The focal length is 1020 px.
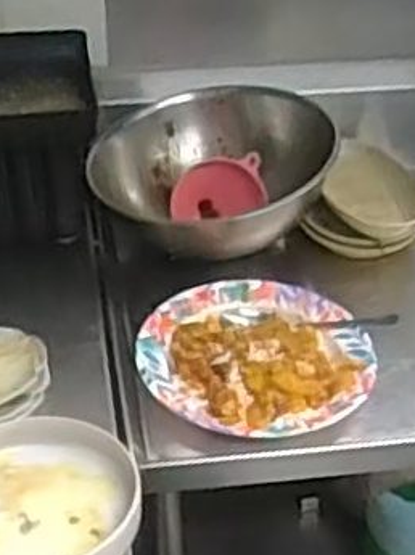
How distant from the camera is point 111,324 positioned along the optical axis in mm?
1137

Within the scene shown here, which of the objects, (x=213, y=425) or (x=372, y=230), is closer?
(x=213, y=425)

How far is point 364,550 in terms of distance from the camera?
1.32 m

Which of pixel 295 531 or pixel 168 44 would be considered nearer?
pixel 295 531

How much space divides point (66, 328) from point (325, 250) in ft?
1.09

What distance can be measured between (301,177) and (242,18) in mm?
406

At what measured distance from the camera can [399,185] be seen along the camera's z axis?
1300 millimetres

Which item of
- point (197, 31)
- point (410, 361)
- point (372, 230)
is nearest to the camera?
point (410, 361)

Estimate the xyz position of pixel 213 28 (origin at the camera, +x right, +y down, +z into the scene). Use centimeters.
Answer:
(1.0, -36.8, 154.1)

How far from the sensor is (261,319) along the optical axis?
1105 millimetres

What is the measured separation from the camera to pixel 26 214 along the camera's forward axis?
122.1 cm

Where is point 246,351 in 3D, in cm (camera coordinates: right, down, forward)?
(4.1, 7.6, 104.1)

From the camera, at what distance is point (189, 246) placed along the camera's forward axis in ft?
4.14

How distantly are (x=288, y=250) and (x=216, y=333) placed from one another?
0.779 ft

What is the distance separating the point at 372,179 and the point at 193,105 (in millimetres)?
263

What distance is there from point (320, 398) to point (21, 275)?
1.392 ft

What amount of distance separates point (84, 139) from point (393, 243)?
15.08 inches

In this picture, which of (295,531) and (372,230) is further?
(295,531)

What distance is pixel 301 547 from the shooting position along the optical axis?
4.489ft

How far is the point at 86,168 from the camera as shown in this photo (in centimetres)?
123.1

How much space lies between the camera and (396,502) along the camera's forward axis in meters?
1.14

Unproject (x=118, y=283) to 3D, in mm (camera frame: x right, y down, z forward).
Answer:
(-110, 9, 1271)

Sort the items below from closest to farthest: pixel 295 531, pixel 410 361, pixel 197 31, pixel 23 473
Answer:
pixel 23 473
pixel 410 361
pixel 295 531
pixel 197 31
